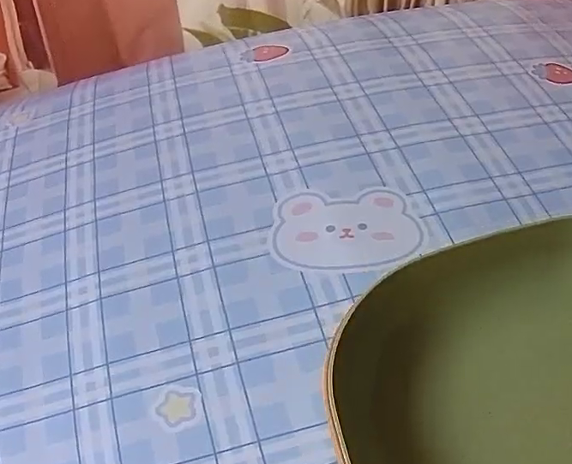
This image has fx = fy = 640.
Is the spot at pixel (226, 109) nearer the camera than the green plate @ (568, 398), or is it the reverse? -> green plate @ (568, 398)
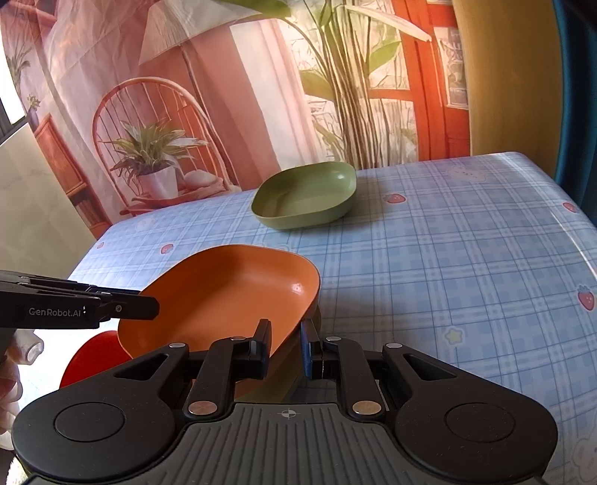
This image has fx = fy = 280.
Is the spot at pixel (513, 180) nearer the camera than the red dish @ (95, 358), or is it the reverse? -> red dish @ (95, 358)
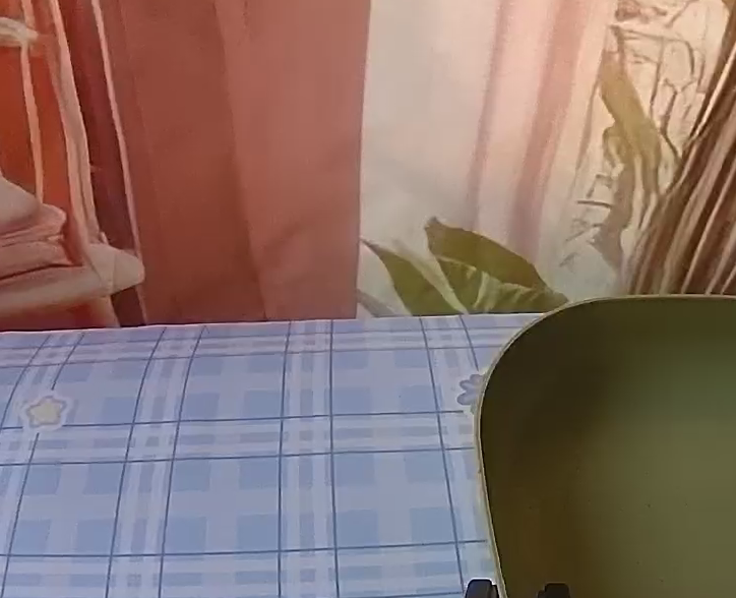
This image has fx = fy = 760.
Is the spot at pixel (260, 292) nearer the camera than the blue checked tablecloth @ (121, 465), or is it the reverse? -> blue checked tablecloth @ (121, 465)
